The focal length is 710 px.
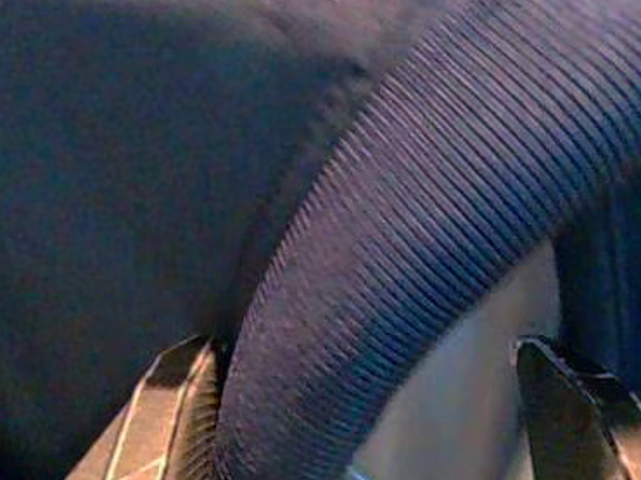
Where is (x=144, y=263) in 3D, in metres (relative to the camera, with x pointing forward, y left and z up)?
(0.102, 0.025, -0.003)

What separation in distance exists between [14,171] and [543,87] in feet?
0.25

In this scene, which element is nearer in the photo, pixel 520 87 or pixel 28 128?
pixel 520 87

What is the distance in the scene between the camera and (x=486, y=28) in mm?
81

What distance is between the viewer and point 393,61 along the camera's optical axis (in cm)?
8.6

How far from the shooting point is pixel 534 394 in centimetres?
10.1

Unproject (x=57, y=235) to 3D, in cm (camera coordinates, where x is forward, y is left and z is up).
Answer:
(10.5, 3.9, 0.1)

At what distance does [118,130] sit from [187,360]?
0.04 metres

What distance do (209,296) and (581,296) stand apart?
55mm

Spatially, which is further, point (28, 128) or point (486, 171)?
point (28, 128)

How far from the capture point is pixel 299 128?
9.5 centimetres

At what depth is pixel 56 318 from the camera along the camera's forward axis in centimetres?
10.5

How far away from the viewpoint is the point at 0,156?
4.17 inches

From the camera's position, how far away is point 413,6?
0.10 meters

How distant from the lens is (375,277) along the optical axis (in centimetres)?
8.4

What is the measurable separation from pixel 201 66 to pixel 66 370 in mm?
49

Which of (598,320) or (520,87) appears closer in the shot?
(520,87)

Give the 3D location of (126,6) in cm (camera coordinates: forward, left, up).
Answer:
(9.5, 2.6, 3.1)

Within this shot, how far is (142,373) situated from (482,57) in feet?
0.21

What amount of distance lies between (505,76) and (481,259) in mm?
21

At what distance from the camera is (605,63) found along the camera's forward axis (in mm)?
75
